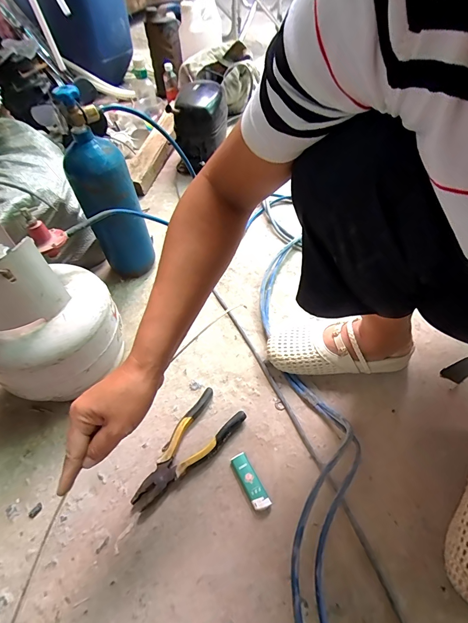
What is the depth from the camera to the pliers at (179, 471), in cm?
50.6
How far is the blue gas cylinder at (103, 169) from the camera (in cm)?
63.5
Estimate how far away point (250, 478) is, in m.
0.474
